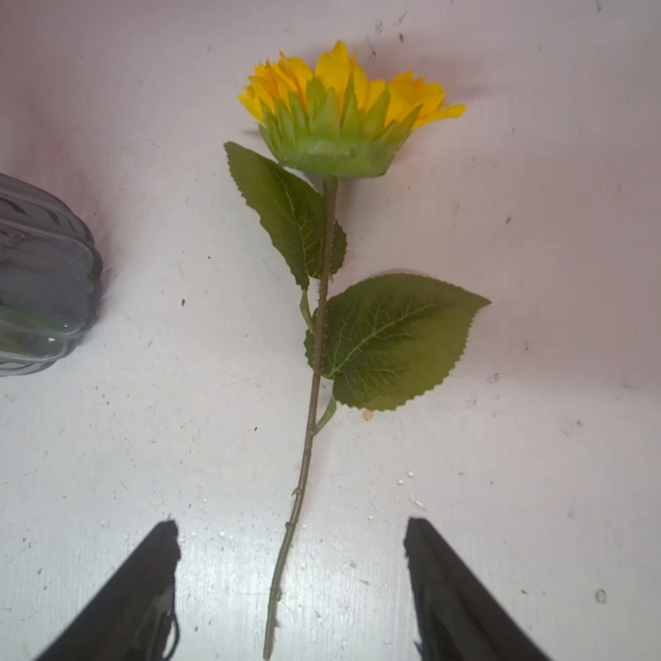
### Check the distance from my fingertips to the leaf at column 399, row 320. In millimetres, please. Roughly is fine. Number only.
115

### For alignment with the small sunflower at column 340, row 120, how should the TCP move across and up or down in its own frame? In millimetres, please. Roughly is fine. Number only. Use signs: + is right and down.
[17, -92]

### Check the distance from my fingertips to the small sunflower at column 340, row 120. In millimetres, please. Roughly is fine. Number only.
142

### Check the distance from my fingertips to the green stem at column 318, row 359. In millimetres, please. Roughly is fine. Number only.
101

